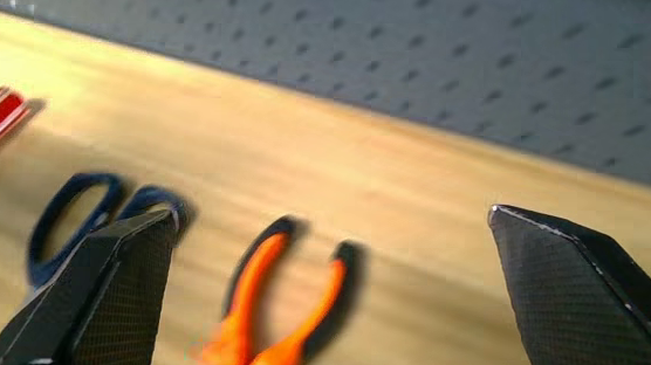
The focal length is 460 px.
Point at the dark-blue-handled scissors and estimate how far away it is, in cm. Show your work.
Position in the image: (149, 197)
Endpoints: (27, 263), (114, 174)
Size in the image = √((114 − 27)² + (263 − 174)²) = 124 px
Physical size ≈ 7.0 cm
Depth = focal length × physical size ÷ size in the image = 460 × 7.0 ÷ 124 = 26.0 cm
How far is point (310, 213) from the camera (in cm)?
27.1
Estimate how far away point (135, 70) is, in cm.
36.7
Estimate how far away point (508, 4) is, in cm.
21.6
